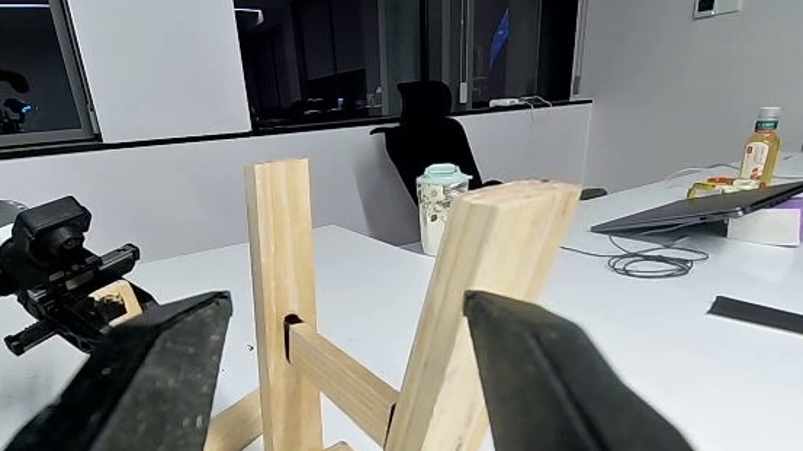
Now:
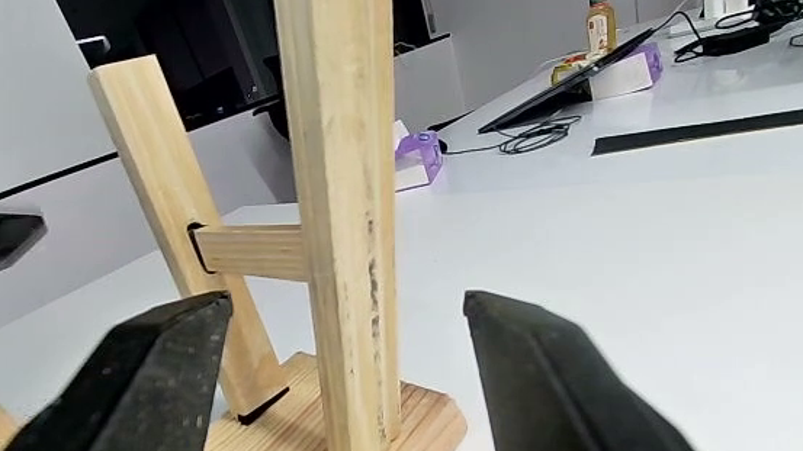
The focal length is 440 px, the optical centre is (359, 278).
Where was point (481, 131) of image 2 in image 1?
[593, 229]
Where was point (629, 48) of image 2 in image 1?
[784, 197]
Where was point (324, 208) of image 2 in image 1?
[420, 430]
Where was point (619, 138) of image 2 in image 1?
[744, 305]
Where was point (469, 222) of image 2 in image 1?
hidden
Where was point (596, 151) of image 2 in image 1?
[713, 310]
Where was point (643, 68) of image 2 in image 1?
[794, 225]
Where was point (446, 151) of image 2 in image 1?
hidden
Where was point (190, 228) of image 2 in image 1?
[288, 320]
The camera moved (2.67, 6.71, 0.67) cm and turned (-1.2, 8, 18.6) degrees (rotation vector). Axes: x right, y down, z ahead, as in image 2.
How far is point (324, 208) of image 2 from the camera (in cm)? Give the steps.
In image 1: (420, 430)
Lens distortion: small
Without the rotation = (420, 430) rotated by (1.2, -8, -18.6) degrees = (402, 401)
Shift in y = 401 - 208 = 193 px
Pixels from centre = 401 - 278 = 123 px
Depth = (focal length · move down - pixels from centre · move ahead) / shift = (440 · 6.71 - 123 · 0.67) / 193 = (2952.4 - 82.41) / 193 = 2869.99 / 193 = 14.9 cm
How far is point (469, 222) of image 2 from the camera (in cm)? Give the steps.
In image 1: hidden, so can't triangulate
Estimated depth ≈ 49.9 cm
